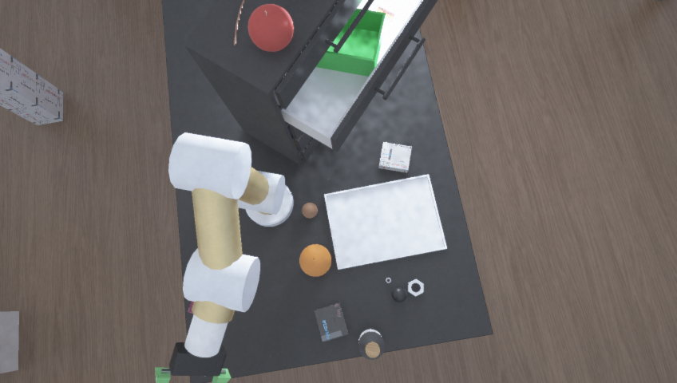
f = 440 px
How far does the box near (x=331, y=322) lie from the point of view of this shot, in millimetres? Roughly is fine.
1124 millimeters
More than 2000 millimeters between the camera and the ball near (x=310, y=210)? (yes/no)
no
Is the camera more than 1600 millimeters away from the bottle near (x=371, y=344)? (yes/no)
no
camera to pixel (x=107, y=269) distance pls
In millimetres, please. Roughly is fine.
2127 millimeters
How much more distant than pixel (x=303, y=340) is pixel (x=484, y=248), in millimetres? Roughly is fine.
918 millimeters
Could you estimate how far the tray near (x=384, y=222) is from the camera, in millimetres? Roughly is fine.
1202 millimeters
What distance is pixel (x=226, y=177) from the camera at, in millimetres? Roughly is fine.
719 millimeters
